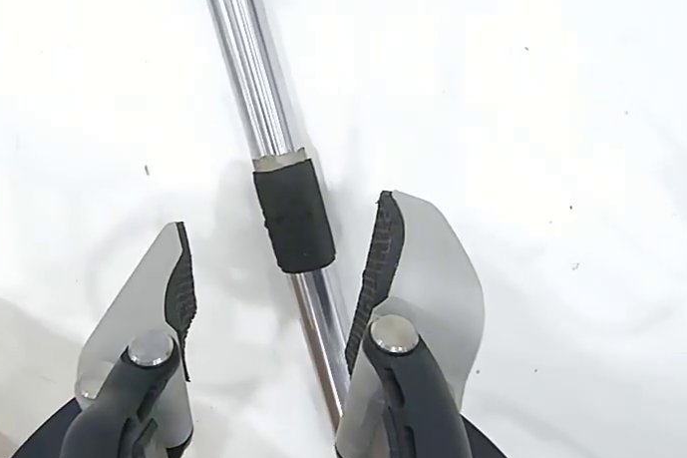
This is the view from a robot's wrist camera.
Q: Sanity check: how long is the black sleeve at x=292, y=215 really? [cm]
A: 3.6 cm
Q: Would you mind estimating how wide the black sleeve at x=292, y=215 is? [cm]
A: 1.8 cm
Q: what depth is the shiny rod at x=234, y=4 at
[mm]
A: 132 mm
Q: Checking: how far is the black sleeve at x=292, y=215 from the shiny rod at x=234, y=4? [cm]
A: 6.1 cm
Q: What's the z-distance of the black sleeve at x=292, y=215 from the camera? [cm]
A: 14.0 cm
